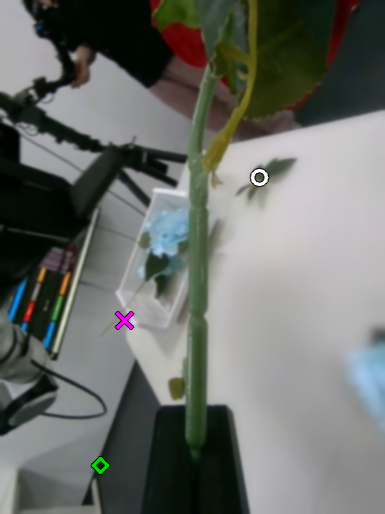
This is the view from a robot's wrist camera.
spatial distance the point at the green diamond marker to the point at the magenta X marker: 5 ft
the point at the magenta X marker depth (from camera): 9 ft
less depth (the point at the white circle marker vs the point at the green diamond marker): The point at the white circle marker
